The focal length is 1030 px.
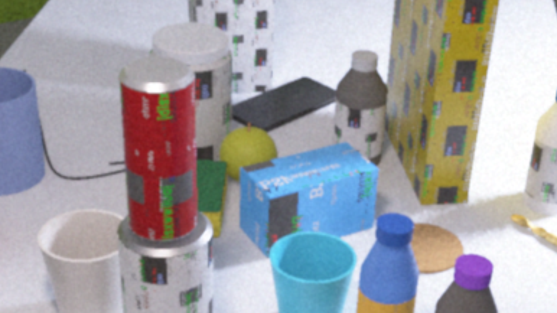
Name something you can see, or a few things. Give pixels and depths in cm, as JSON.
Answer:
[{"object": "can", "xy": [166, 292], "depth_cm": 80.3}, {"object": "cup", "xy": [84, 280], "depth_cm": 88.4}]

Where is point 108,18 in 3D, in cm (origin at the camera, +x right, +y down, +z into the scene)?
(-24.5, -20.0, 153.5)

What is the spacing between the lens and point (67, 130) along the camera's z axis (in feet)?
4.073

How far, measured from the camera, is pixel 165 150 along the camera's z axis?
2.465 feet

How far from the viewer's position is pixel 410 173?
116.0cm

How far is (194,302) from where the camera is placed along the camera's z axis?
81.9cm

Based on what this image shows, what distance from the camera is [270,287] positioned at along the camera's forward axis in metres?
0.988

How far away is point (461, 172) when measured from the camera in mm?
1108

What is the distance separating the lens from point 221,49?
1.119 m

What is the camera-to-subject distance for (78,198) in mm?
1114

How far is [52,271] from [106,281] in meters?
0.046

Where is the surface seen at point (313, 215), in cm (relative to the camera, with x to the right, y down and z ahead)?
(3.5, 5.9, 103.1)
